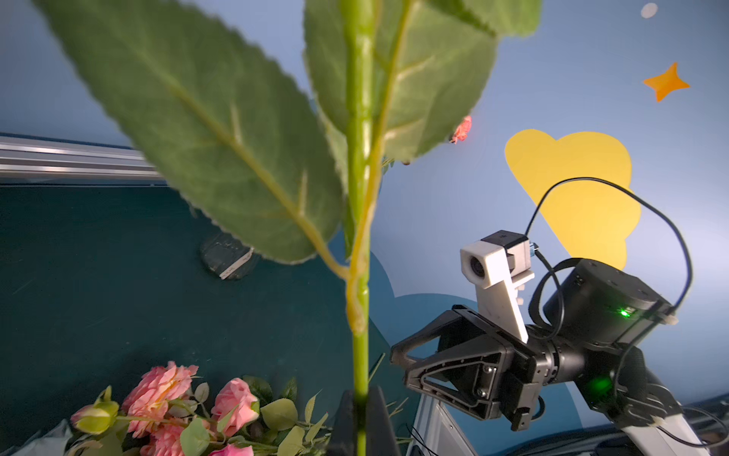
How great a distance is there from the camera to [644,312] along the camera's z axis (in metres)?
0.218

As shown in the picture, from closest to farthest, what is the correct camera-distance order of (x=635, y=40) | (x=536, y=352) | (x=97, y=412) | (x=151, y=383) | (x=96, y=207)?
(x=536, y=352), (x=97, y=412), (x=151, y=383), (x=96, y=207), (x=635, y=40)

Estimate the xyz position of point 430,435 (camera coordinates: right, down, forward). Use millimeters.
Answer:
(181, 452, 654)

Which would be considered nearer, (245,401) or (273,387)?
(245,401)

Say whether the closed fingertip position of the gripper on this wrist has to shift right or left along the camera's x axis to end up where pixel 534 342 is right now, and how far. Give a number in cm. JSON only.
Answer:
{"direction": "right", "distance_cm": 16.3}

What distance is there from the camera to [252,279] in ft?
1.679

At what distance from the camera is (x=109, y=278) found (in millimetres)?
345

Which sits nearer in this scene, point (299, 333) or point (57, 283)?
point (57, 283)

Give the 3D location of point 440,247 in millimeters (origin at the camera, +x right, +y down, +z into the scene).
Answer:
(217, 4, 687)

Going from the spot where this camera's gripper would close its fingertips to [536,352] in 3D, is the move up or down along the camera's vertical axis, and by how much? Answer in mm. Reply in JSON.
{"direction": "down", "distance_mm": 35}

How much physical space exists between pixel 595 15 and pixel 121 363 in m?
0.929

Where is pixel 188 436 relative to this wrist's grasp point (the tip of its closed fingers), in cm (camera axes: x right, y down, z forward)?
(-18.1, 13.7, 17.3)

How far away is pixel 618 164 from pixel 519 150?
176 millimetres

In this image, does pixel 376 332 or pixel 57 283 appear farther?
pixel 376 332

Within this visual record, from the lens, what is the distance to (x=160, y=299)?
1.233ft

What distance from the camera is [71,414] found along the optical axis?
26.2cm

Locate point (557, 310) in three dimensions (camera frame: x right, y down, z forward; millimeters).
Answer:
(198, 60, 255)

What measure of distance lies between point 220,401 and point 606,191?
77.9 cm

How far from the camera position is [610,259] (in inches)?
21.52

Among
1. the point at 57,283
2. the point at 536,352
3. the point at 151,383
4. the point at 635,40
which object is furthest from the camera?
the point at 635,40

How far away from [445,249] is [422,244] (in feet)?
0.210

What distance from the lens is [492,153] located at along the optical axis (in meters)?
0.597

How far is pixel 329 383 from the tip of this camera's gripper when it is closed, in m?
0.474

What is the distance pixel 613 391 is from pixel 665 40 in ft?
1.961

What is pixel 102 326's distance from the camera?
31.5 centimetres

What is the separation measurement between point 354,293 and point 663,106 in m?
0.728

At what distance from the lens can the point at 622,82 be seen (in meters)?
0.486
